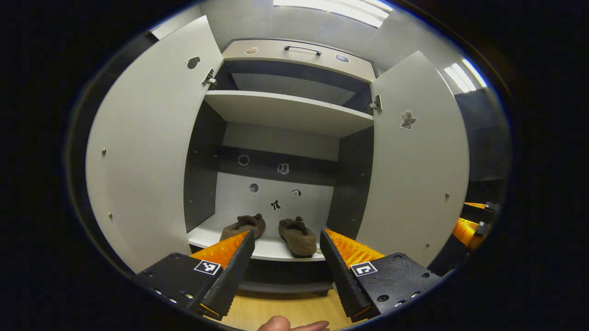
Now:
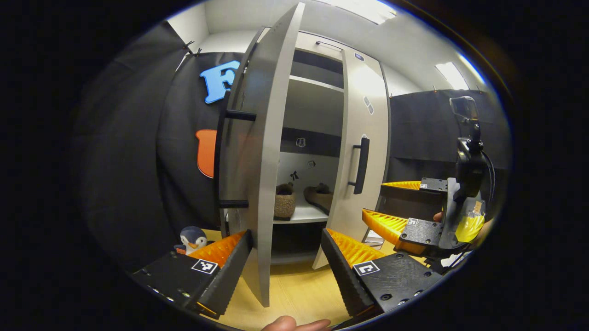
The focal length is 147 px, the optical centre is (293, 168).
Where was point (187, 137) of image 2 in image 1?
hidden
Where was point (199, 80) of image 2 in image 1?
hidden
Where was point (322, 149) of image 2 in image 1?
[308, 176]
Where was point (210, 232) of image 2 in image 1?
hidden
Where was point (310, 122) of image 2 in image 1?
[296, 145]
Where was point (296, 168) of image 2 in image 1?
[277, 197]
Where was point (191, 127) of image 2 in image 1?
hidden
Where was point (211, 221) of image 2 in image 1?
hidden
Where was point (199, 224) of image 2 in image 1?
hidden
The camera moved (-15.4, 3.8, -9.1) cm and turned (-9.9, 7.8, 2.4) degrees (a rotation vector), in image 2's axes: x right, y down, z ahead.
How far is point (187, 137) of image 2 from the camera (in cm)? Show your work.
Match in image 1: hidden, so can't triangulate
Estimated depth ≈ 60.7 cm
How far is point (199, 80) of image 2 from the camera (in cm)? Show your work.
Match in image 1: hidden, so can't triangulate
Estimated depth ≈ 56.5 cm
